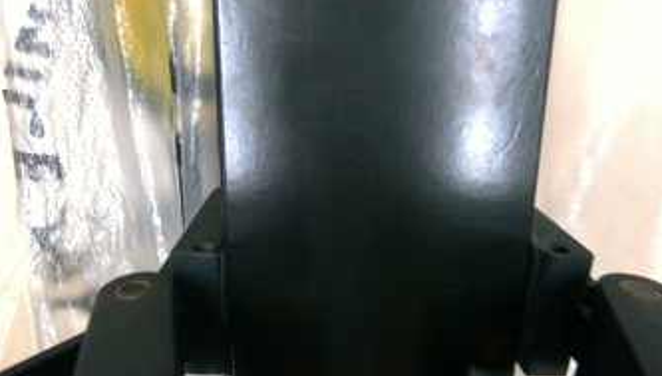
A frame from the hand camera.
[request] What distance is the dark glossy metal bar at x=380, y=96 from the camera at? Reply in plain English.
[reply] Along the camera's viewing axis, the dark glossy metal bar at x=380, y=96 is 7.0 cm out.
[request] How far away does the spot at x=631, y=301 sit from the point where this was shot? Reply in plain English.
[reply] From the viewpoint of this photo, the spot at x=631, y=301 is 6.8 cm away.
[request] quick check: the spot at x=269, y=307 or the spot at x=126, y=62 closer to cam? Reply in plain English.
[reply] The nearer to the camera, of the spot at x=269, y=307 and the spot at x=126, y=62, is the spot at x=269, y=307.
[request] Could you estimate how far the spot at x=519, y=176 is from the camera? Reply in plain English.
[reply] The camera sees the spot at x=519, y=176 at a depth of 7.4 cm.
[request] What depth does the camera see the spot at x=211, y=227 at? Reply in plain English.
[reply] Along the camera's viewing axis, the spot at x=211, y=227 is 8.2 cm out.
